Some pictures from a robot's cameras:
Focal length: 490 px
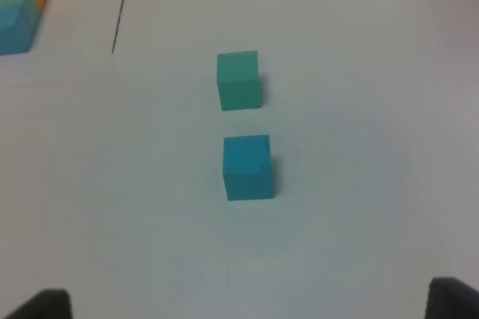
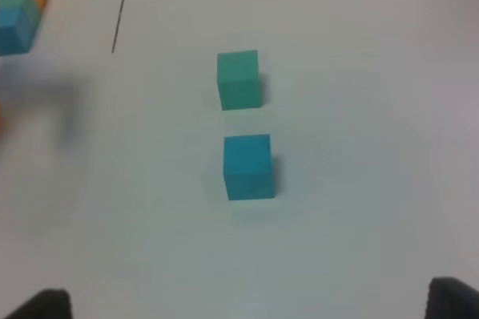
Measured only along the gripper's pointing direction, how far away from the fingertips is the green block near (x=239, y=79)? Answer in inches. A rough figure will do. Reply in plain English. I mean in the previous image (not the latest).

13 in more.

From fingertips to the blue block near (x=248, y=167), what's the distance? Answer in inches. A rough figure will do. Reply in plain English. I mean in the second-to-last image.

About 10 in.

